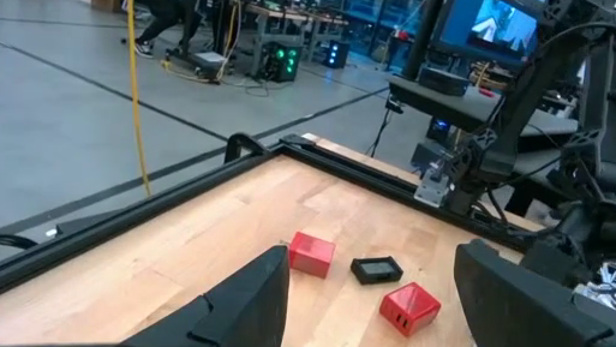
Between the surface at (21, 123) and the surface at (52, 49), the one that lies farther from the camera is the surface at (52, 49).
The surface at (60, 177) is at a depth of 2.1 m.
Depth comparison of the surface at (23, 58) and the surface at (149, 256): the farther is the surface at (23, 58).
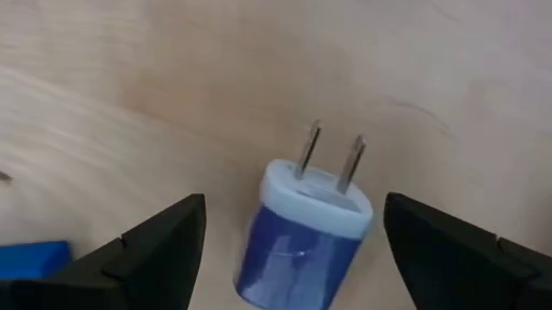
The surface at (334, 283) is at a depth of 0.1 m.
Depth comparison of the surface at (4, 140) and the surface at (490, 269): the farther is the surface at (4, 140).
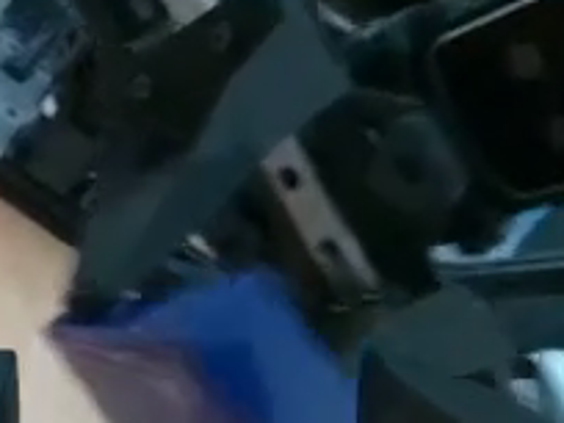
The surface at (543, 134) is at a depth of 0.2 m.
